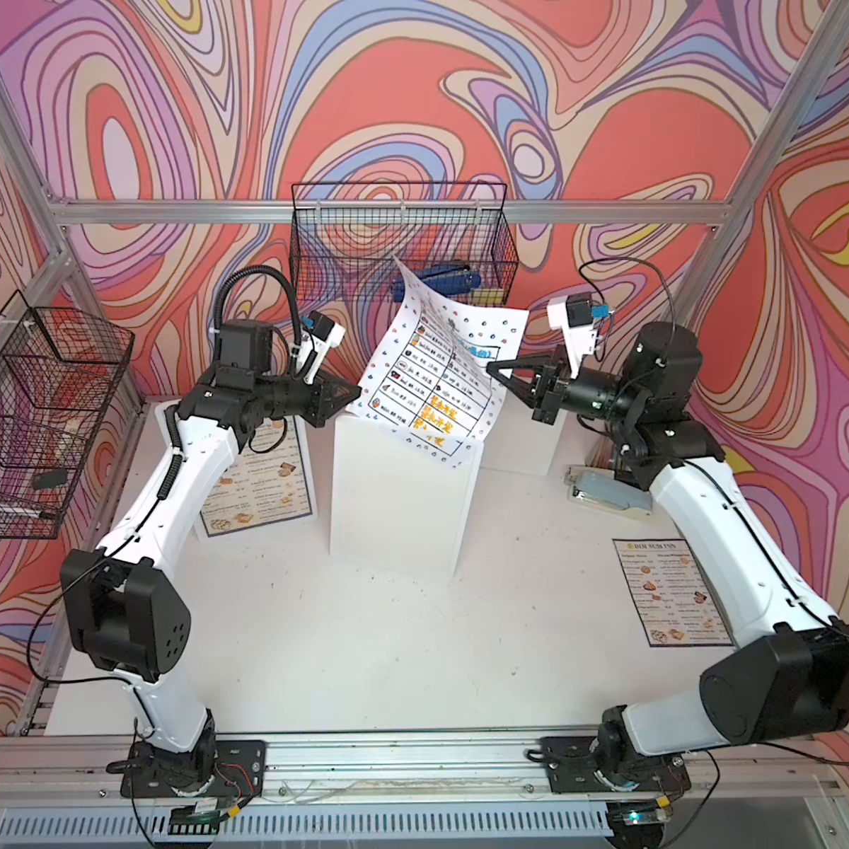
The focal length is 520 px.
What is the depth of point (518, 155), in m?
0.870
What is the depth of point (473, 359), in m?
0.679
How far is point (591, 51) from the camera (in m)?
0.761
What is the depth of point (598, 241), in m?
0.985
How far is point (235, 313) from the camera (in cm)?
109.4
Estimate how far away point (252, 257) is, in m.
1.000
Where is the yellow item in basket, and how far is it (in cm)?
(484, 294), 85.6 cm
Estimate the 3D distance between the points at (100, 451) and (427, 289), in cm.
82.4
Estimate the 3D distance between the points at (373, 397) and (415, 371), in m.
0.074
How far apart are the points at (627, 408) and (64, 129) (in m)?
0.926
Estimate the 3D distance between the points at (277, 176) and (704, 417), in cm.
91.6
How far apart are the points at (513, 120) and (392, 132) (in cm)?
19.4
